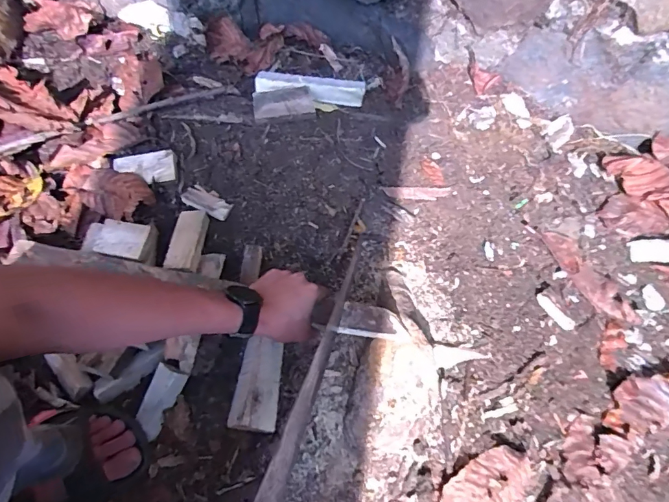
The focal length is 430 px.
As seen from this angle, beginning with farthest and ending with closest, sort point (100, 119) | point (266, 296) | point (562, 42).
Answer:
1. point (100, 119)
2. point (562, 42)
3. point (266, 296)

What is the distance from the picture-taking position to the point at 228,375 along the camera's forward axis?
1.983 ft

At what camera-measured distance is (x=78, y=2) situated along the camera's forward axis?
840mm

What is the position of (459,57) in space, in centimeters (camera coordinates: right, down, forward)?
(21.4, -33.2, 74.0)

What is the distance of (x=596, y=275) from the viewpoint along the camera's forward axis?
672mm

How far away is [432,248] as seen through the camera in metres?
0.677

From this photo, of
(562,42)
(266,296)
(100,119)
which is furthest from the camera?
(100,119)

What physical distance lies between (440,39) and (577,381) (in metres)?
0.580

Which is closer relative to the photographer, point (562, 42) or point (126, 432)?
point (126, 432)

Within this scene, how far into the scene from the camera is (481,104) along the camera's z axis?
72.3 centimetres

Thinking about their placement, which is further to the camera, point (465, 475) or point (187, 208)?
point (187, 208)

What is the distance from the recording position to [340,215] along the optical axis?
2.292 ft

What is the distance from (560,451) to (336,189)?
0.496 metres

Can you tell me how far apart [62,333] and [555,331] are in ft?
2.048

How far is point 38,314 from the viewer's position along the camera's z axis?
34.6 cm

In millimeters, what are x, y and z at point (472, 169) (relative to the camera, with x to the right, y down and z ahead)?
(233, -137, 725)

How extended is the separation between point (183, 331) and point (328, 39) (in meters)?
0.597

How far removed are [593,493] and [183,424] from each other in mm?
539

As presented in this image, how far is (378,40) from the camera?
30.94 inches

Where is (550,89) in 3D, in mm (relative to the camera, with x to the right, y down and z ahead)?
(364, -273, 726)

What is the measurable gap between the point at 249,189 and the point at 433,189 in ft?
0.999

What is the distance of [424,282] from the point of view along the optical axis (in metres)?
0.651
